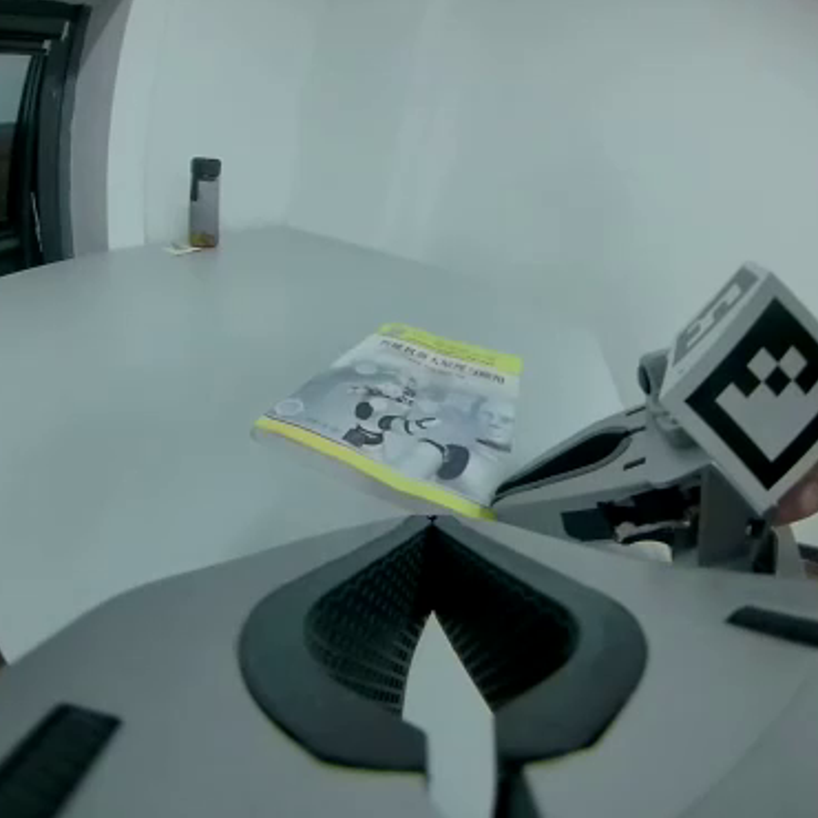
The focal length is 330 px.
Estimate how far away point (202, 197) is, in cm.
59.9
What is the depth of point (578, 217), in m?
0.81
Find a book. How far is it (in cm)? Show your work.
Pixel: (394, 410)
Opposite edges: (304, 384), (511, 441)
Size in pixels = sqrt((511 - 304)**2 + (441 - 384)**2) = 215 px
Physical size ~ 19.7 cm
Distance from the camera = focal length * physical size / size in pixels = 330 * 19.7 / 215 = 30.2 cm
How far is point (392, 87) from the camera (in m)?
0.81
